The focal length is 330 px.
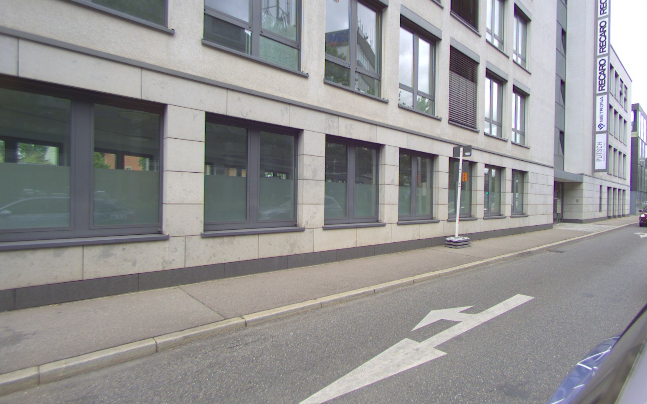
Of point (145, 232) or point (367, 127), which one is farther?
point (367, 127)

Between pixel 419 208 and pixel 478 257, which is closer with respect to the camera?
pixel 478 257

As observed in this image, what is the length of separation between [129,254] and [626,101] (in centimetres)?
4475

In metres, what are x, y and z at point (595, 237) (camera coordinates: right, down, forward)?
(11.79, 1.61, 14.27)

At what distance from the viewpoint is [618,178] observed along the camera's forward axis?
30.2 meters

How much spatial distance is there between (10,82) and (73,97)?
2.10 feet

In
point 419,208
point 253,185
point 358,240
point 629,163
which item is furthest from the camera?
point 629,163

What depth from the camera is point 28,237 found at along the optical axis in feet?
14.1

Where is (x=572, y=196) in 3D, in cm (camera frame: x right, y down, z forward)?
(1763, -14, 2334)

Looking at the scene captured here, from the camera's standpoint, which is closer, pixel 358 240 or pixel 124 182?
pixel 124 182

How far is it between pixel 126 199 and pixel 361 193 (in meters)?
5.22

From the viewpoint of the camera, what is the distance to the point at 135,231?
201 inches

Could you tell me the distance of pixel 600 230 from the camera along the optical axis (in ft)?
54.9

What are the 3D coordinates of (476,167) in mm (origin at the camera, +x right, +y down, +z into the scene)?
(5766, -1076, 12274)

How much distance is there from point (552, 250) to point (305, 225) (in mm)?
8550

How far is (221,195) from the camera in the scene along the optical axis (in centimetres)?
604

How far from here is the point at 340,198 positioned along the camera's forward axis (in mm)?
7960

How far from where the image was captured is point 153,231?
207 inches

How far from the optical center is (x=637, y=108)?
3678 centimetres

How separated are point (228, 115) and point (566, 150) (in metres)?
26.1

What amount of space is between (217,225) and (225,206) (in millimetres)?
372

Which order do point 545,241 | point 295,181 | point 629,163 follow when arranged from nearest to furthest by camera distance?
point 295,181
point 545,241
point 629,163

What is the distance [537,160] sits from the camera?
16137 millimetres
